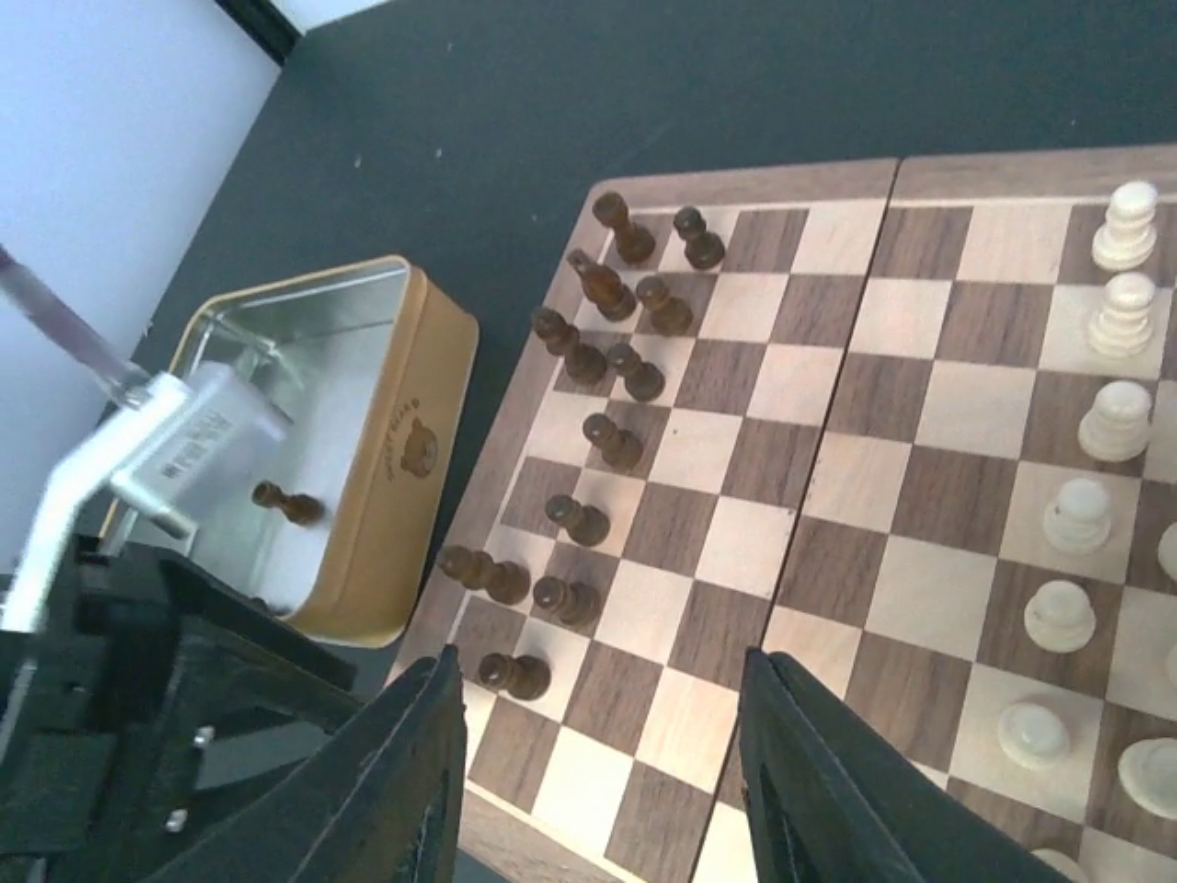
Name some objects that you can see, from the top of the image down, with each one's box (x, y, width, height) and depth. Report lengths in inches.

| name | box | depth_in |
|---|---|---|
| wooden chessboard | [397, 147, 780, 736] | 9.1 |
| white chess piece | [1092, 180, 67, 92] | 8.2 |
| brown chess piece | [592, 191, 63, 74] | 12.2 |
| brown chess piece | [673, 206, 52, 64] | 11.4 |
| brown chess piece | [566, 248, 70, 74] | 11.4 |
| white chess piece | [1087, 272, 70, 87] | 7.9 |
| brown chess piece | [636, 276, 57, 61] | 11.2 |
| brown chess piece | [531, 307, 76, 77] | 11.5 |
| brown chess piece | [607, 342, 59, 59] | 10.9 |
| white chess piece | [1078, 381, 73, 81] | 7.3 |
| brown chess piece | [583, 414, 61, 57] | 10.5 |
| white chess piece | [1043, 478, 68, 78] | 7.0 |
| brown chess piece | [252, 480, 74, 46] | 15.0 |
| brown chess piece | [544, 495, 67, 51] | 10.4 |
| brown chess piece | [438, 545, 92, 60] | 10.6 |
| brown chess piece | [533, 576, 68, 51] | 9.8 |
| white chess piece | [1024, 579, 72, 74] | 6.7 |
| brown chess piece | [478, 653, 74, 48] | 9.8 |
| white chess piece | [997, 703, 73, 66] | 6.4 |

